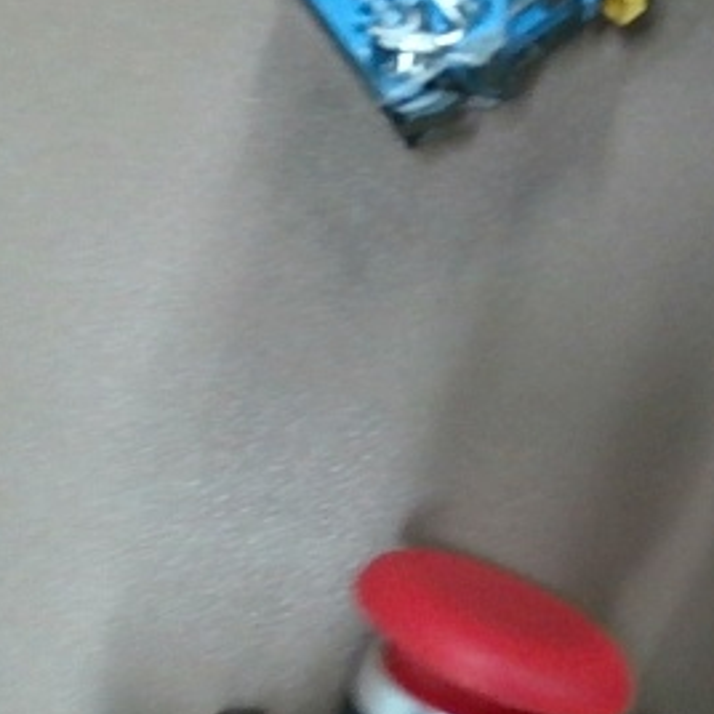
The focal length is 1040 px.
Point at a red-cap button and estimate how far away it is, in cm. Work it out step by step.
Location: (483, 646)
Edge pixels: (357, 581), (621, 713)
Size in the image = √((621 - 357)² + (713 - 581)²) = 295 px
Actual size ≈ 3.9 cm
Distance = focal length · actual size / size in the image = 1040 · 3.9 / 295 = 13.7 cm
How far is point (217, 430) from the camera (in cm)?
15.3
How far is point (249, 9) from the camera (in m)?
0.154
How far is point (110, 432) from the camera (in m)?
0.153
